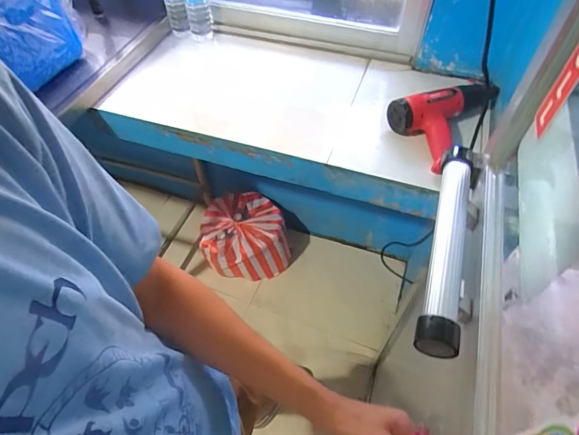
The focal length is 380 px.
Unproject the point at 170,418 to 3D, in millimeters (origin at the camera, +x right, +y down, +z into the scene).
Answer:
(-104, 176, 330)

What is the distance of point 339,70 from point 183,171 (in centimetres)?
89.8

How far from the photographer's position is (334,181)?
807 mm

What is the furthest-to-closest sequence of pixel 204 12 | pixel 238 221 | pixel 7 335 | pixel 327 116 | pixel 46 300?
pixel 238 221, pixel 327 116, pixel 204 12, pixel 46 300, pixel 7 335

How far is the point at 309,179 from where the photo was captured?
2.719ft

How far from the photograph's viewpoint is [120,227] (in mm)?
328

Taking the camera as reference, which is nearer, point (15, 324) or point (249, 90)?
point (15, 324)

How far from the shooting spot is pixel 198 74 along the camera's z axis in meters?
1.152

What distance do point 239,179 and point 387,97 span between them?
0.749 metres

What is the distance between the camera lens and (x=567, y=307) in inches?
59.24

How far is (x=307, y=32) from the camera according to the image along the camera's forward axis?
3.324 ft

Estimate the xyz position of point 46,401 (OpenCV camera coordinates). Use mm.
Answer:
(-137, 104, 212)

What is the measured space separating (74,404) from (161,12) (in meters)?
1.076

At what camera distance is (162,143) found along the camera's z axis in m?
0.892

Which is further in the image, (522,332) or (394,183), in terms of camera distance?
(522,332)

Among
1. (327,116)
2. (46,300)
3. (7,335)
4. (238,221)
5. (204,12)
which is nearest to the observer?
(7,335)

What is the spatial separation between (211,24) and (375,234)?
99.4cm

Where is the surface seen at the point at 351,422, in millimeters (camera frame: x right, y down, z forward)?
(65, 215, 396)

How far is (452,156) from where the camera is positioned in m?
0.545

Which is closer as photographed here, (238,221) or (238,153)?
(238,153)

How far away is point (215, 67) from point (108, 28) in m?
0.315

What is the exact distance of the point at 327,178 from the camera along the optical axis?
80.6 cm

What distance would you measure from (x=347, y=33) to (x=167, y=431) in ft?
3.214
